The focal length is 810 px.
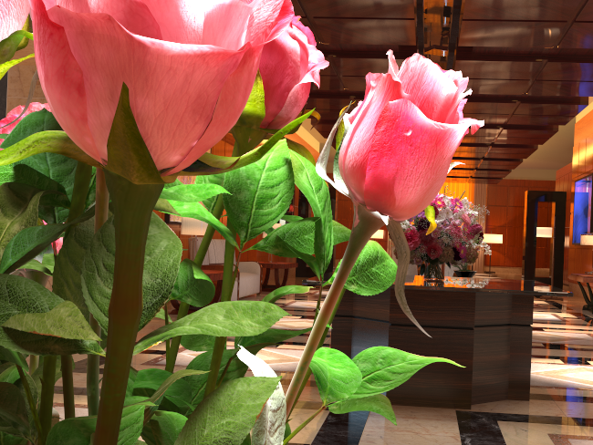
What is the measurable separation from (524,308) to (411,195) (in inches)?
202

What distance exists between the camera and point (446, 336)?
485 centimetres

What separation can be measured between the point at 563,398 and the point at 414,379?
45.8 inches

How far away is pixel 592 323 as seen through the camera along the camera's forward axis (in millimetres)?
10917

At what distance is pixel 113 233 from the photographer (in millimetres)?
284

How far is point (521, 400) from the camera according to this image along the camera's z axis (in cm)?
515

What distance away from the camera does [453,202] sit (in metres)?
5.43

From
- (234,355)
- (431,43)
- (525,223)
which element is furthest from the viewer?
(525,223)

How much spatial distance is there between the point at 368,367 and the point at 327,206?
0.08m

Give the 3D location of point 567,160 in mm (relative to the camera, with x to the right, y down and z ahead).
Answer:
(9625, -2189, 28164)

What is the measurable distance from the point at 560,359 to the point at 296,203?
15285 mm

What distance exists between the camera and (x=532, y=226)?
20.3 meters

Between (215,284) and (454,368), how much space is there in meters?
6.57

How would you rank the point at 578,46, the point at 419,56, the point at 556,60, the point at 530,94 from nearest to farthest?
the point at 419,56, the point at 578,46, the point at 556,60, the point at 530,94

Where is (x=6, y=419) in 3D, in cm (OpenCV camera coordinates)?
(-13, 9, 37)

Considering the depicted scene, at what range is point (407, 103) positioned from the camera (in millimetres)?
274

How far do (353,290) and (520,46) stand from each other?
9.24 metres

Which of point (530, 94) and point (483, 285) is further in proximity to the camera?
point (530, 94)

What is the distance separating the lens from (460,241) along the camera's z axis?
17.8ft

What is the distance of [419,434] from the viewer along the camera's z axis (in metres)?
4.15

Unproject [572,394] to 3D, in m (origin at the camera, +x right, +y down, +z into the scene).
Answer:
(1.90, 1.18, 5.44)

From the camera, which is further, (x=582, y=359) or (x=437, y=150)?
(x=582, y=359)

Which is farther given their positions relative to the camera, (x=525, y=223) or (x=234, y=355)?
(x=525, y=223)
